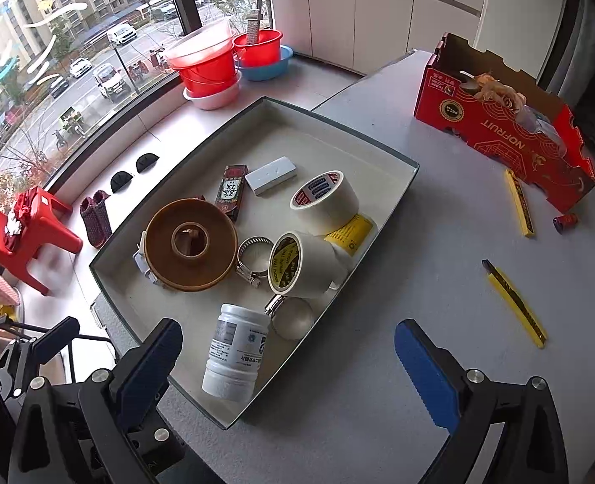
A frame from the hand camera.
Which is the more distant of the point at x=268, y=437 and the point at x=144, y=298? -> The point at x=144, y=298
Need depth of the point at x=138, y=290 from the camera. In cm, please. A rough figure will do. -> 22 cm
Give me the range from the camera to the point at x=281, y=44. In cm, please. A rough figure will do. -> 133 cm
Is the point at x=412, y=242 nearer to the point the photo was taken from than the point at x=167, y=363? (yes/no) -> No
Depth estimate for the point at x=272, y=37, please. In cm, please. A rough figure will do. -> 115 cm
